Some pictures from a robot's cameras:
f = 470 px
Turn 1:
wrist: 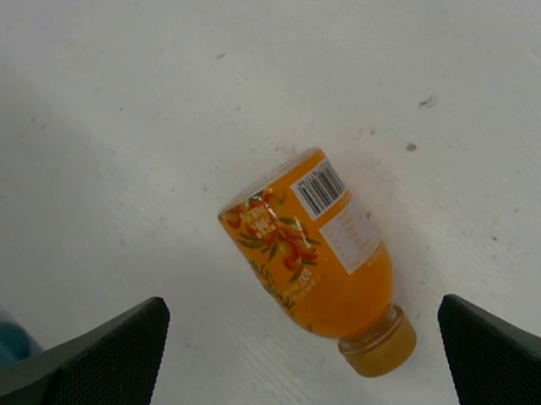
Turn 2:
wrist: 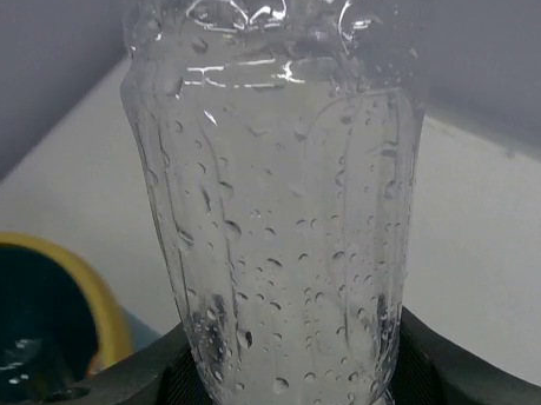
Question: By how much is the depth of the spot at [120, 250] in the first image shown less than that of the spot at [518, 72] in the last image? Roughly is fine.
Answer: 9 inches

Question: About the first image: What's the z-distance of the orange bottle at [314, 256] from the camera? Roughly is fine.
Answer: 8 inches

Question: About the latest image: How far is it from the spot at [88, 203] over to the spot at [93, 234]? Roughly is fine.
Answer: 2 inches

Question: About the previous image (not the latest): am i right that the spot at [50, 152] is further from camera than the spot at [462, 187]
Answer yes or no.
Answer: Yes

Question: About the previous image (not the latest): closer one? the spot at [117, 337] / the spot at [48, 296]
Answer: The spot at [117, 337]

